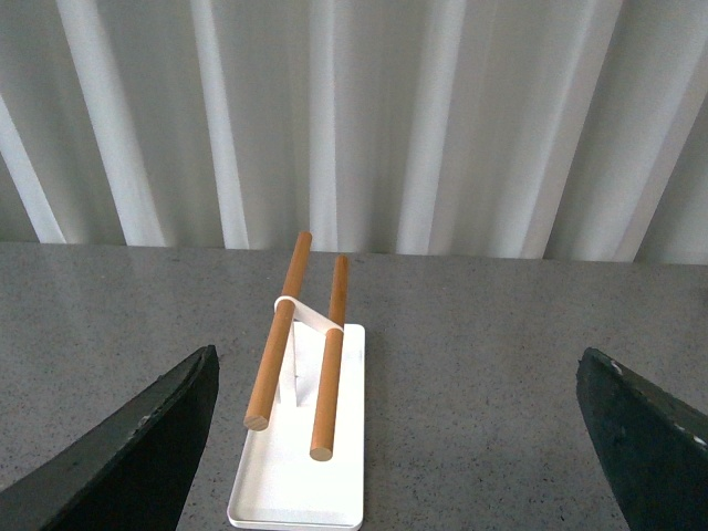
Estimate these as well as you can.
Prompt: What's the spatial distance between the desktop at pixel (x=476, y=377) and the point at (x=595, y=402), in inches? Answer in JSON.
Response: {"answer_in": 16.4}

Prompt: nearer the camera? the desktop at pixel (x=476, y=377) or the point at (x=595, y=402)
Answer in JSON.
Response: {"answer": "point at (x=595, y=402)"}

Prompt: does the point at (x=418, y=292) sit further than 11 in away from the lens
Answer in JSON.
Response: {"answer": true}

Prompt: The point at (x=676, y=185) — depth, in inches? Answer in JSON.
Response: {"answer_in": 26.9}

